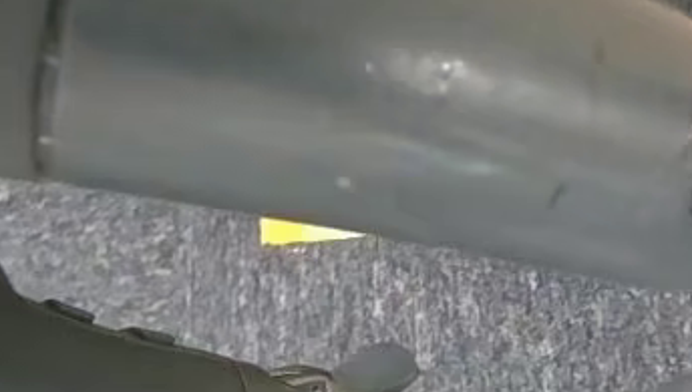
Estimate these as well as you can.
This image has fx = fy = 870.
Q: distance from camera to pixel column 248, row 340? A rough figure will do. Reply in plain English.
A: The z-distance from the camera to pixel column 248, row 340 is 916 millimetres.
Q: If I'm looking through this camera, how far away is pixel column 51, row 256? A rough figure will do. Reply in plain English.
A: The camera is separated from pixel column 51, row 256 by 1079 millimetres.
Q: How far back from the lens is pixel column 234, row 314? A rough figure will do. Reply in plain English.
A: Seen from the camera, pixel column 234, row 314 lies at a depth of 930 millimetres.
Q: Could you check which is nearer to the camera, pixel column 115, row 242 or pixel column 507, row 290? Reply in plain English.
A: Looking at pixel column 115, row 242 and pixel column 507, row 290, what sits nearer the lens is pixel column 507, row 290.
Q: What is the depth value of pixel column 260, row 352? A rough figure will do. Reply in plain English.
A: Looking through the camera, pixel column 260, row 352 is about 906 millimetres away.
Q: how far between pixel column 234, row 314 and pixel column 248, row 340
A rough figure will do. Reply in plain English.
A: The straight-line distance between pixel column 234, row 314 and pixel column 248, row 340 is 33 millimetres.
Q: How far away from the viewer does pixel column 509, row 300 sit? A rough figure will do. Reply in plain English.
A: The image puts pixel column 509, row 300 at a depth of 776 millimetres.
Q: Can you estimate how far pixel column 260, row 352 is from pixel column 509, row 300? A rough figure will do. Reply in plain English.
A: The 3D distance between pixel column 509, row 300 and pixel column 260, row 352 comes to 273 millimetres.
